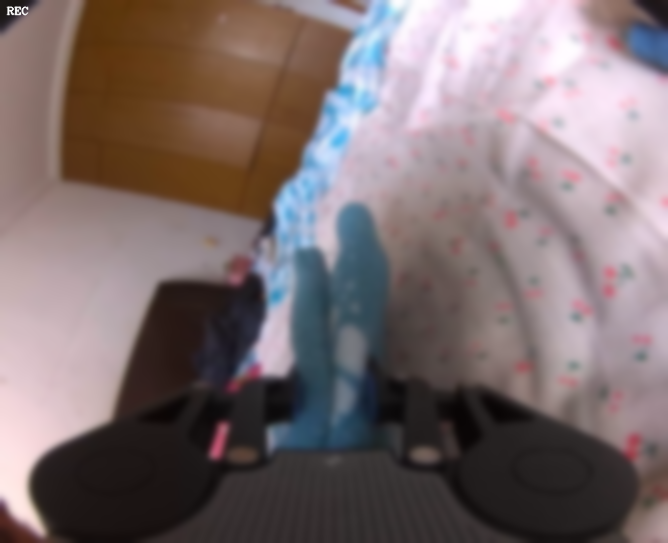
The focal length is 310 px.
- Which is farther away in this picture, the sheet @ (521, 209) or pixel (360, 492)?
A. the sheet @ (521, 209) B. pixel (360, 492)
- A.
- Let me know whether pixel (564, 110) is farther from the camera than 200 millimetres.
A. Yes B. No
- B.
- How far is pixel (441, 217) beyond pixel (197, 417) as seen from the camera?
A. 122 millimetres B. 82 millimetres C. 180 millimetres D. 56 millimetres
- C.
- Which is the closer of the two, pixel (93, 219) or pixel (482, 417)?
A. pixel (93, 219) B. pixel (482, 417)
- B.
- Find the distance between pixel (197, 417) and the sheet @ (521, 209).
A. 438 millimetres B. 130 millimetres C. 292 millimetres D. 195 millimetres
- D.
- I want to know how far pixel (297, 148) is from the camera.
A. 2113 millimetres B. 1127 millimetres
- A.
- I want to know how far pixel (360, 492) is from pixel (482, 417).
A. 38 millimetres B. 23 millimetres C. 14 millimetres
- A.
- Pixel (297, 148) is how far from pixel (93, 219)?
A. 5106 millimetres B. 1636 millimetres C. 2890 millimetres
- B.
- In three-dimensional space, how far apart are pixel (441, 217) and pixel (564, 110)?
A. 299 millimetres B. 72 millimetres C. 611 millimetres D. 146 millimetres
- D.
